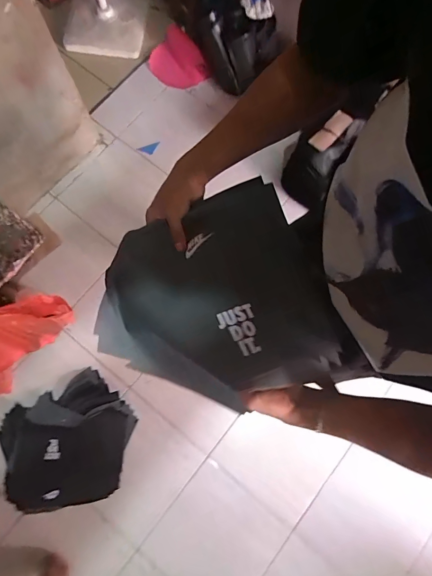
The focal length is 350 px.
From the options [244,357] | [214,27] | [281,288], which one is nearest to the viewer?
[244,357]

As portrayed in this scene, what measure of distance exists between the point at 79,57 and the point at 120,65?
168 millimetres

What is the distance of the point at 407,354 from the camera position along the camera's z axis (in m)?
0.332

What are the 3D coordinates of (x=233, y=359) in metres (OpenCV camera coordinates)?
(0.022, 0.088, 0.432)

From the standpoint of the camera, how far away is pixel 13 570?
1.097 m

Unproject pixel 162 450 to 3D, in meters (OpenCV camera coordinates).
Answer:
(-0.197, 0.596, 1.286)

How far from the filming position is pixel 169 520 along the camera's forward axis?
120.8 cm

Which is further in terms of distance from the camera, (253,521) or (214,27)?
(214,27)

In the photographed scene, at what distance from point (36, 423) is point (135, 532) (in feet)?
1.691

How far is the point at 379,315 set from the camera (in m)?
0.365

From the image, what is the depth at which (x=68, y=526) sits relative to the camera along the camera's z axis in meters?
1.180

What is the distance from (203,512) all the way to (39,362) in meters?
0.828

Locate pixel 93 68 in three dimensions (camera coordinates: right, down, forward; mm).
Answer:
(-538, -959, 1566)

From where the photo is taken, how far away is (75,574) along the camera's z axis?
1113 mm

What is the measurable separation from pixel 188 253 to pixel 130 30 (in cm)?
158.3

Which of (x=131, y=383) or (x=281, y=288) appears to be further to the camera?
(x=131, y=383)

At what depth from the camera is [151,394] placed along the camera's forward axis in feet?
4.326

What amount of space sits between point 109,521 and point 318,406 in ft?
3.633

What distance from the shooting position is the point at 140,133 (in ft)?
4.965

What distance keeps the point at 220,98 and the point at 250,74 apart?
0.154 m

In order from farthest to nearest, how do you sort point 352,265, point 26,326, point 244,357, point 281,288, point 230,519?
point 230,519 → point 26,326 → point 281,288 → point 244,357 → point 352,265

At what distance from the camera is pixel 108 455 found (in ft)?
4.159
